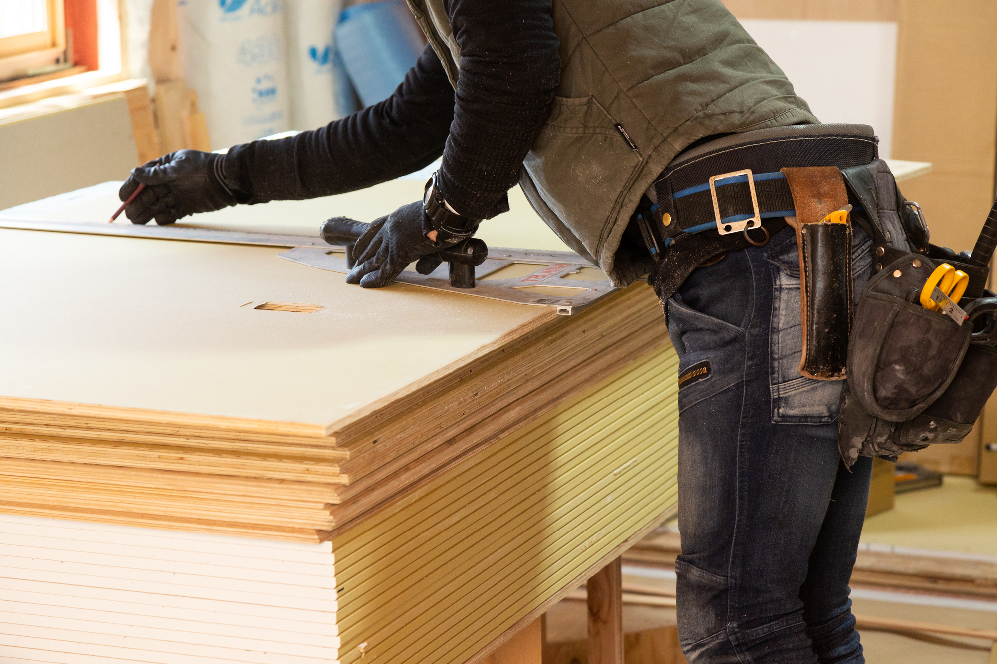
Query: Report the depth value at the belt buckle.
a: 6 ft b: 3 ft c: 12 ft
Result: a
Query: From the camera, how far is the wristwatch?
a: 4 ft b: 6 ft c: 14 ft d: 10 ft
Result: b
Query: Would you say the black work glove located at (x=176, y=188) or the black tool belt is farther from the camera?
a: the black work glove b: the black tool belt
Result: a
